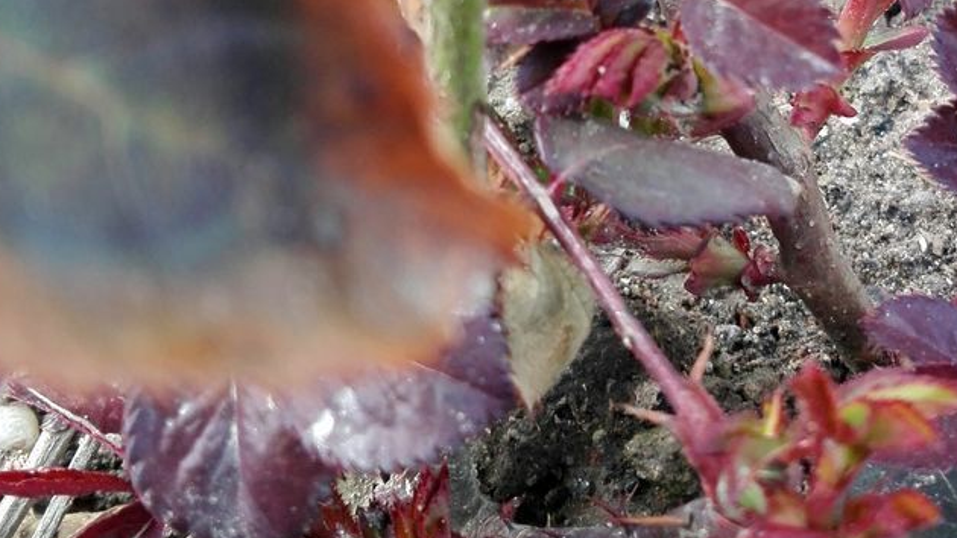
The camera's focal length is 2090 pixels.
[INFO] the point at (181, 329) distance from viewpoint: 17 cm.
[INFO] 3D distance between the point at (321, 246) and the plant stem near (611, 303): 10 cm.
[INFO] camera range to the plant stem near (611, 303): 27 cm.
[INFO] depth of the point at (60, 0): 18 cm.
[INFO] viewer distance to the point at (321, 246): 18 cm.
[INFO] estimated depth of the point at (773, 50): 26 cm.
